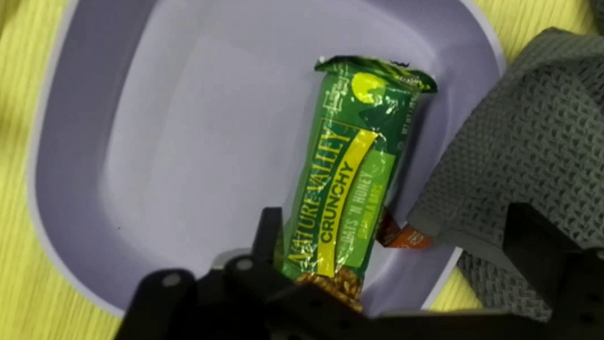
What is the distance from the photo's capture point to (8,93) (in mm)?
203

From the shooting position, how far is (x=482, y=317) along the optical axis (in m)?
0.10

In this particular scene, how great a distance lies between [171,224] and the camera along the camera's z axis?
8.35 inches

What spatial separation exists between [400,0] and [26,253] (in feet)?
0.73

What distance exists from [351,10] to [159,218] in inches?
5.41

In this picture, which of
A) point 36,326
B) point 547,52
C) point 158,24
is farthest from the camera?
point 36,326

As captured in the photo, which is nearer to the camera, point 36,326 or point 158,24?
point 158,24

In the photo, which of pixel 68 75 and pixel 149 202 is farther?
pixel 149 202

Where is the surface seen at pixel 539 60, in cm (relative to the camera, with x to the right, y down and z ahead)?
(9.2, -4.2, 15.8)

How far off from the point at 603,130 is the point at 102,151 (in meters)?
0.21

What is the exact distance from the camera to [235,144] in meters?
0.20

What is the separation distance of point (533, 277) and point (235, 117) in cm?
14.2

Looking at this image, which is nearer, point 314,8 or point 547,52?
point 547,52

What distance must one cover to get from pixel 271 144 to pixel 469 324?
0.435 ft

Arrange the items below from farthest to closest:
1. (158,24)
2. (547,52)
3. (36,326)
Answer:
1. (36,326)
2. (158,24)
3. (547,52)

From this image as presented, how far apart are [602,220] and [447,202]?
0.06 meters

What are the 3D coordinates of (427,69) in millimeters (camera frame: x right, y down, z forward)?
(59, -47, 195)

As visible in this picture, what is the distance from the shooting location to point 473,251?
0.18 m

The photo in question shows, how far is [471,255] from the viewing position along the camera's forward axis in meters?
0.20

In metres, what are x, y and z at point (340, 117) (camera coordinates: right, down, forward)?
(0.016, -0.022, 0.174)

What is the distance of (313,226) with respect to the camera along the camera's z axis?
0.594 feet

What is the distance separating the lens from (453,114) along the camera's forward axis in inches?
7.70

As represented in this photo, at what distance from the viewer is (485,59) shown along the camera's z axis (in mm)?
177
